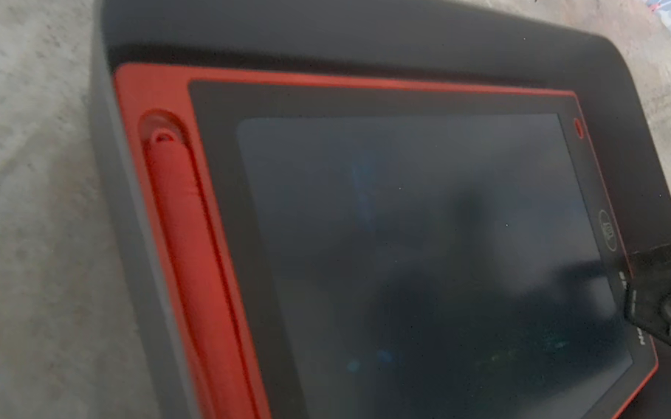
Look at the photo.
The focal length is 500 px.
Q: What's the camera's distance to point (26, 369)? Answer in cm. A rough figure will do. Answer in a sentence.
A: Point (26, 369) lies at roughly 12 centimetres from the camera.
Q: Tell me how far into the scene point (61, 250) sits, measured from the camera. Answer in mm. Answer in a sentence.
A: Along the camera's viewing axis, point (61, 250) is 125 millimetres out.
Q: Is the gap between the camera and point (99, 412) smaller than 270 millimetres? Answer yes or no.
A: Yes
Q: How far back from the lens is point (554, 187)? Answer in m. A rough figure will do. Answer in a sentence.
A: Seen from the camera, point (554, 187) lies at a depth of 0.21 metres.
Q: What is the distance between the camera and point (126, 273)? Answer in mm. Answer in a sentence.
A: Looking through the camera, point (126, 273) is about 126 millimetres away.
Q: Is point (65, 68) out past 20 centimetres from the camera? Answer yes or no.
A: No
